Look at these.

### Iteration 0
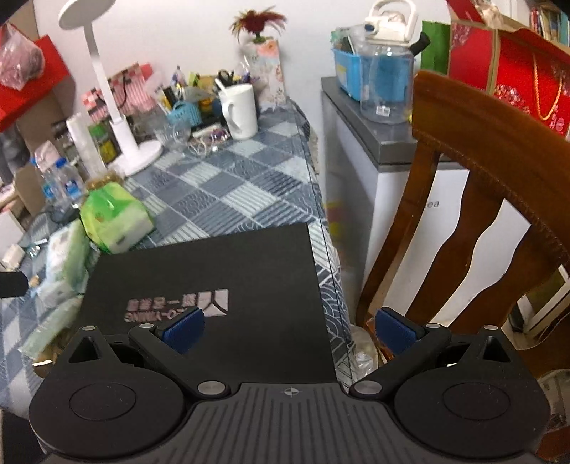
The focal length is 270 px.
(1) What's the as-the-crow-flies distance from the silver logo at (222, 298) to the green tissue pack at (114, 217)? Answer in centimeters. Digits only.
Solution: 23.6

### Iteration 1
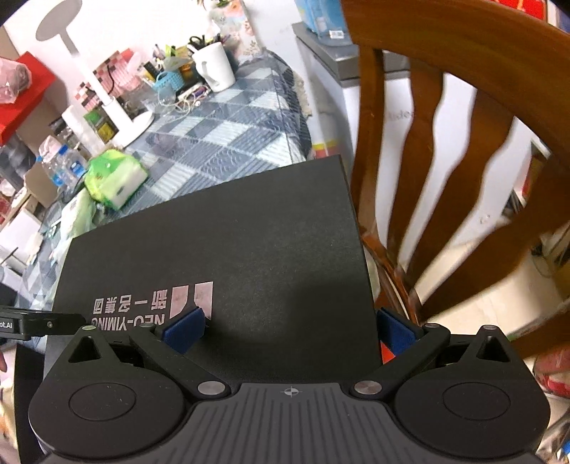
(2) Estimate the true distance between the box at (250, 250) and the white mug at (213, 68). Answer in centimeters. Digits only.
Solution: 58.9
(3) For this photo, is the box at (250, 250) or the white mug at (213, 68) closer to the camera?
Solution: box
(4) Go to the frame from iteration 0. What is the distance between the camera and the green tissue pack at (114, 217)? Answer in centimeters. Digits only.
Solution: 34.0
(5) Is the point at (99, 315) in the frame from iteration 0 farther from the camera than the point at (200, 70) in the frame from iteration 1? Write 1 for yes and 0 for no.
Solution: 0
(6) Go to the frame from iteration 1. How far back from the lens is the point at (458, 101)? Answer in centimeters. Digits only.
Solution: 42.0
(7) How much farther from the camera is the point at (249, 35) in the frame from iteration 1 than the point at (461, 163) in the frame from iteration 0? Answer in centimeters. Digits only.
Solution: 36.9
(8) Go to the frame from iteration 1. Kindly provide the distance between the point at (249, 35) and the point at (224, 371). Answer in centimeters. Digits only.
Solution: 86.7
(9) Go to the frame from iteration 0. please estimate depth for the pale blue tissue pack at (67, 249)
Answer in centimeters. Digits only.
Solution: 33.1
